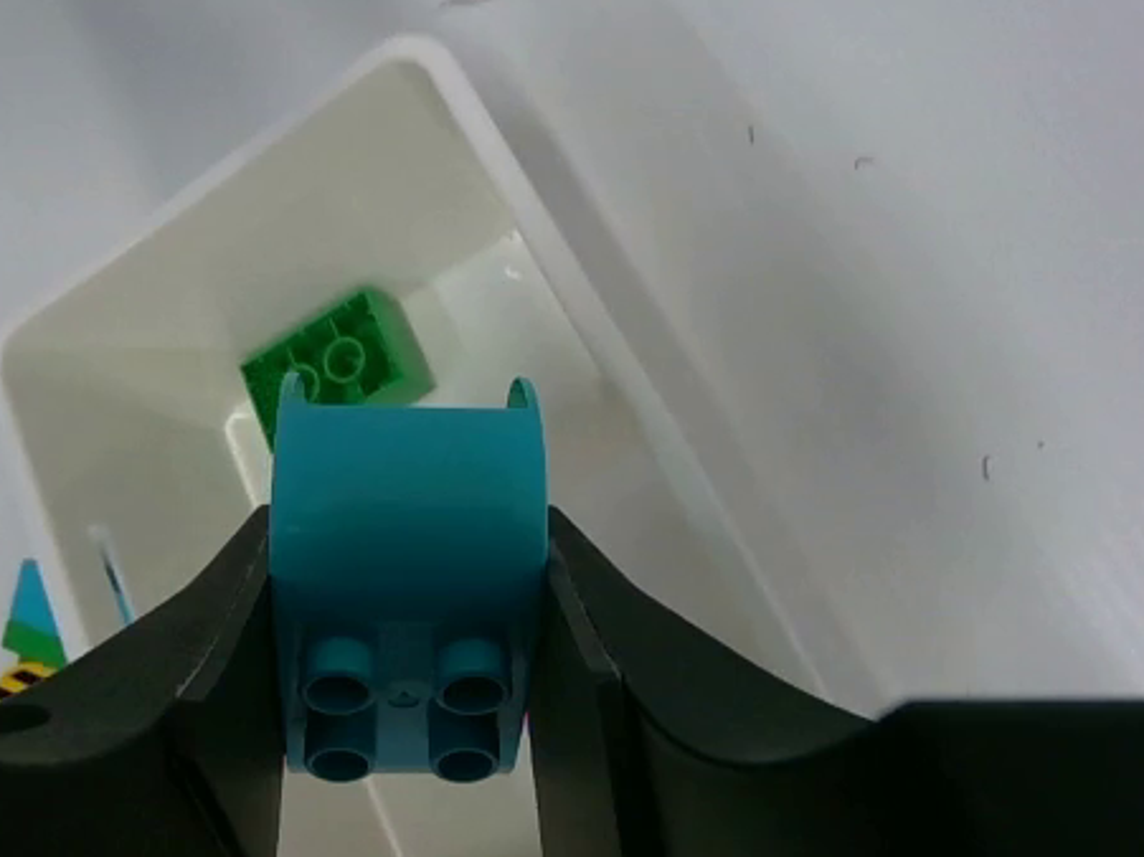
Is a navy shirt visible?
No.
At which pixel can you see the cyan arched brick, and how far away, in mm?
(409, 505), 114 mm
